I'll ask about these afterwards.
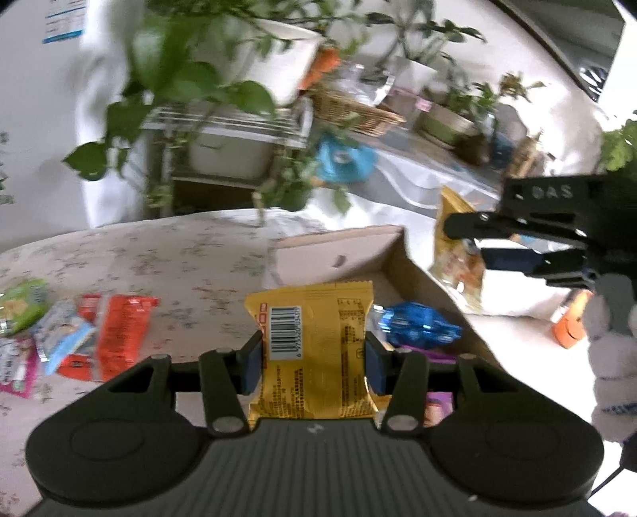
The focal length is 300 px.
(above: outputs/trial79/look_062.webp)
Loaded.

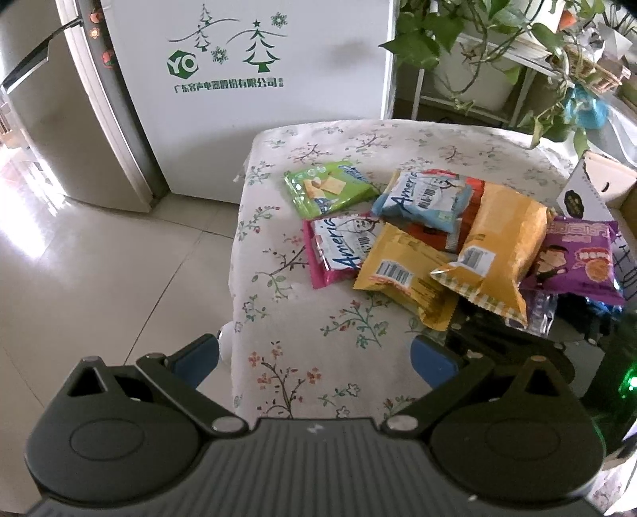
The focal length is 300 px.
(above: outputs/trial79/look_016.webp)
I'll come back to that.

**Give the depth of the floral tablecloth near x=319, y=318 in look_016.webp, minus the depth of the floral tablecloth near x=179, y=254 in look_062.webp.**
-5.7 inches

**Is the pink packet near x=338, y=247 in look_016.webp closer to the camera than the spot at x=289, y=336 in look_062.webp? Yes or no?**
no

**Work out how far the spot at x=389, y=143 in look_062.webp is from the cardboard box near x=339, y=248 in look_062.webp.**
about 12.9 inches

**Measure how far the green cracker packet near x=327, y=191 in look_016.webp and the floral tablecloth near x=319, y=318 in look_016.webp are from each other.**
about 5.2 inches

